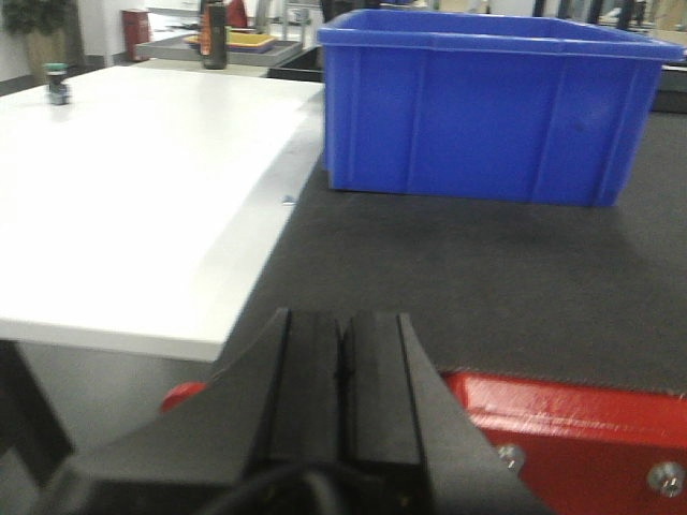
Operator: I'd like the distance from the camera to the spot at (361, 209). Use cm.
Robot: 55.2
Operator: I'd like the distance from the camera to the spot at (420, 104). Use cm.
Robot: 53.0
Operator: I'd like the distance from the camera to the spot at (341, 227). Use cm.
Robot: 50.8
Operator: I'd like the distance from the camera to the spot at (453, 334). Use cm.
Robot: 35.4
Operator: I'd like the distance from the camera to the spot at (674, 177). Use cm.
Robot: 68.6
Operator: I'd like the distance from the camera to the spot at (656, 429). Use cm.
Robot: 27.6
